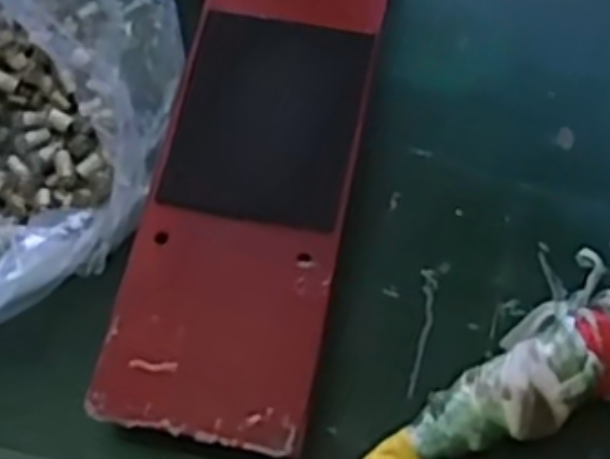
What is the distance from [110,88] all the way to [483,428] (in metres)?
0.23

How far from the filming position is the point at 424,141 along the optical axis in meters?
0.48

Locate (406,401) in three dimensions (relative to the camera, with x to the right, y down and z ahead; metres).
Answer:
(0.041, 0.069, 0.435)

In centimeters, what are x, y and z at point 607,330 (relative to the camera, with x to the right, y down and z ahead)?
(11.4, 3.8, 40.3)

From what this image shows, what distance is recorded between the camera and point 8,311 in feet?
1.42

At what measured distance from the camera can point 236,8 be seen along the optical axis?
0.49 metres

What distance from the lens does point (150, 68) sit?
0.48m

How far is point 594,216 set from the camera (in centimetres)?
46.2

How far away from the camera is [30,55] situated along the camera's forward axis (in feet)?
1.63

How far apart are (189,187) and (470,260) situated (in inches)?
4.90

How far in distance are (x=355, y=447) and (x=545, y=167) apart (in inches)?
5.91

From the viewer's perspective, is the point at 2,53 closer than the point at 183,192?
No

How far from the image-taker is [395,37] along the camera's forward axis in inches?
19.61

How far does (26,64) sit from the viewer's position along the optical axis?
1.629 feet

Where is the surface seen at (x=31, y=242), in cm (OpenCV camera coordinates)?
(-11.3, 0.5, 44.2)

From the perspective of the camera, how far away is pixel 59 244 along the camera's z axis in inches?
17.39

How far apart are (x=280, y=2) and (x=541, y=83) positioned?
0.13m

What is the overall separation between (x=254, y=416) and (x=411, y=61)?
186 millimetres

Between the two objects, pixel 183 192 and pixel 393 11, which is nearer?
pixel 183 192

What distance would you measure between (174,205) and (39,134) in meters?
0.09
